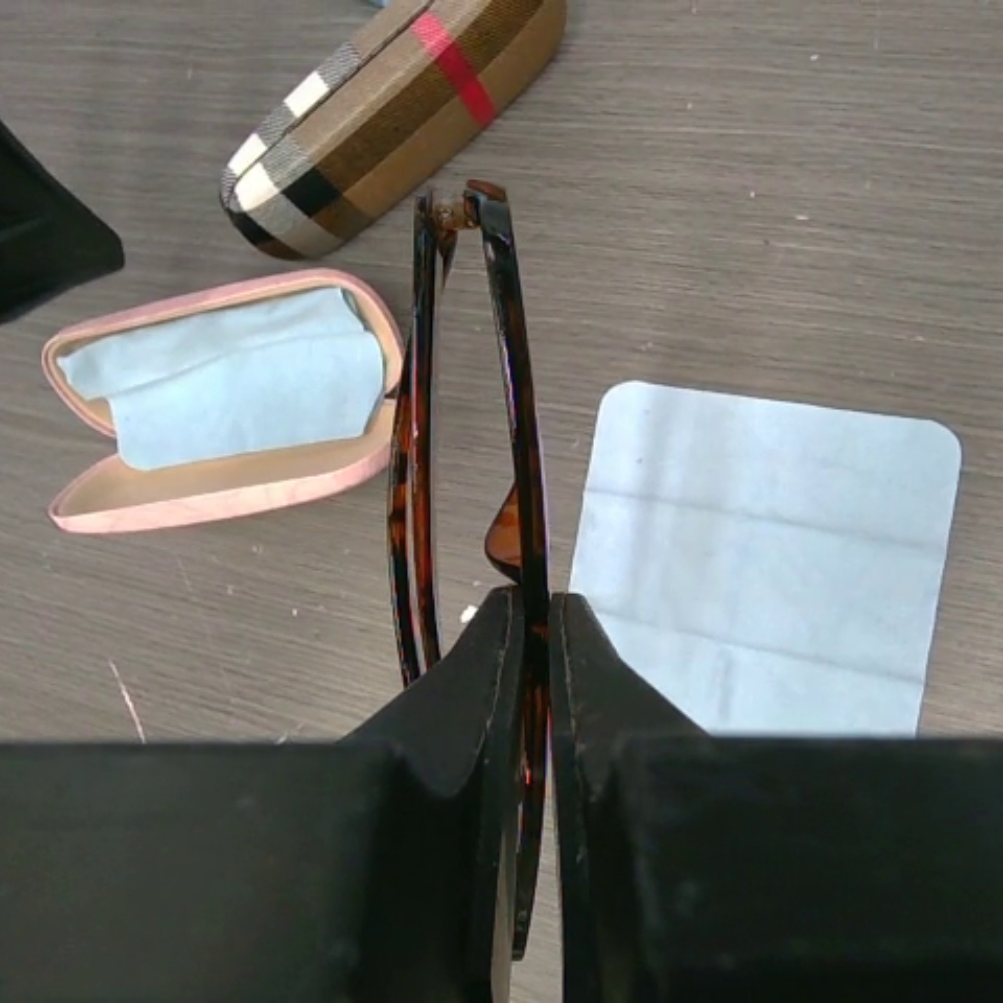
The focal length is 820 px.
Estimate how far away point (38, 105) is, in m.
0.418
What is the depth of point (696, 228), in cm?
32.6
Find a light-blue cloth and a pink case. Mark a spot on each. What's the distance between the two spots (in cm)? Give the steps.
Light-blue cloth: pixel (283, 370), depth ~ 35.3 cm
Pink case: pixel (111, 500), depth ~ 34.9 cm
Gap in the image plane ~ 9.1 cm
Depth gap = 35.3 - 34.9 = 0.4 cm
Straight-line distance = sqrt(gap in the image plane**2 + depth gap**2) = sqrt(9.1**2 + 0.4**2) = 9.1 cm
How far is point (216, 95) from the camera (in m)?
0.389
